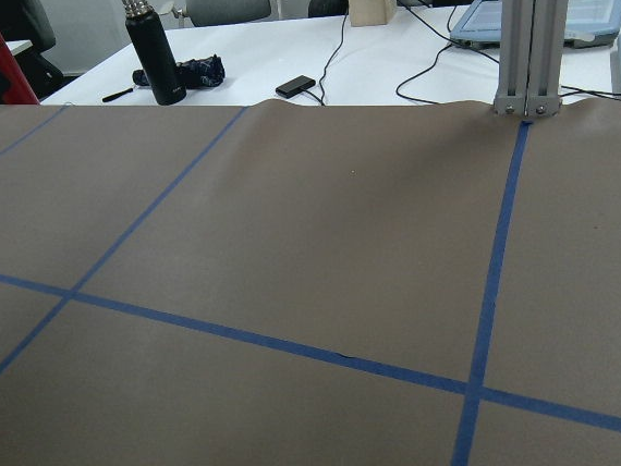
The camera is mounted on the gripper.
<question>Does the spot at pixel (x=495, y=204) lie farther from the camera than the spot at pixel (x=56, y=114)?</question>
<answer>No.</answer>
<question>Locate the black bottle with one point.</question>
<answer>(x=153, y=46)</answer>
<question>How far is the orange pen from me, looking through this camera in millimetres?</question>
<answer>I can't spot any orange pen.</answer>
